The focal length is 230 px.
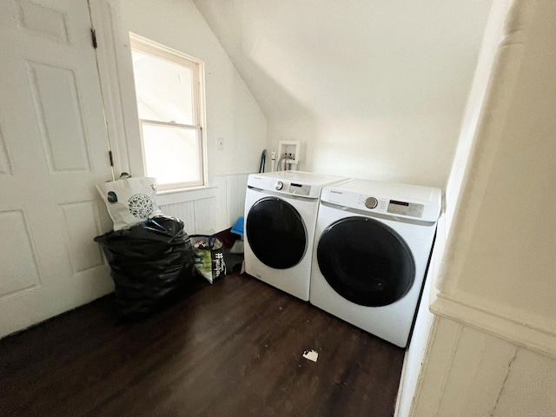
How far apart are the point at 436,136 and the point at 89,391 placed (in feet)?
8.31

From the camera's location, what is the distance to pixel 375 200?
1253 millimetres

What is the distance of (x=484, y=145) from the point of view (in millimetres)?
377

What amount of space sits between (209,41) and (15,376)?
248 cm

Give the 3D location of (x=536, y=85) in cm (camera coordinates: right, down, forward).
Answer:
(39, -18, 34)

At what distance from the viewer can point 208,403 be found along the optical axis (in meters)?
1.04

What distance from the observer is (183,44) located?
1.76 m

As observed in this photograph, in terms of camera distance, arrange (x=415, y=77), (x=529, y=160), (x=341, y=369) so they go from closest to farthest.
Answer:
(x=529, y=160), (x=341, y=369), (x=415, y=77)

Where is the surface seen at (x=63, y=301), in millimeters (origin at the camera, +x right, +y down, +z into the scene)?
(-1414, 617, 1497)

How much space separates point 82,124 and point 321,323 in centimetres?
198

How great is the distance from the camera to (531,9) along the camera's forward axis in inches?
12.9

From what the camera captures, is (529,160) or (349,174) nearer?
(529,160)

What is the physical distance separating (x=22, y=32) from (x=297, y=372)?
88.1 inches

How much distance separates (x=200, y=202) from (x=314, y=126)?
4.34 feet

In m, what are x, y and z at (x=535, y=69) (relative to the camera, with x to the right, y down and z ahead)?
(0.38, -0.21, 0.34)

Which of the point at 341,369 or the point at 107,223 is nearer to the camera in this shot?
the point at 341,369

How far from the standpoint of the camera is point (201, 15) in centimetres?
182

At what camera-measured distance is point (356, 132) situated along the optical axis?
6.49 feet

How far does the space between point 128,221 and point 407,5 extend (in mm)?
2018

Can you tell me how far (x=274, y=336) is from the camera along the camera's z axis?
4.64 ft

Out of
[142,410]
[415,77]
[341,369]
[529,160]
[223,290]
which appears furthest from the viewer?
[223,290]

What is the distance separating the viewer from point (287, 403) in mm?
1062
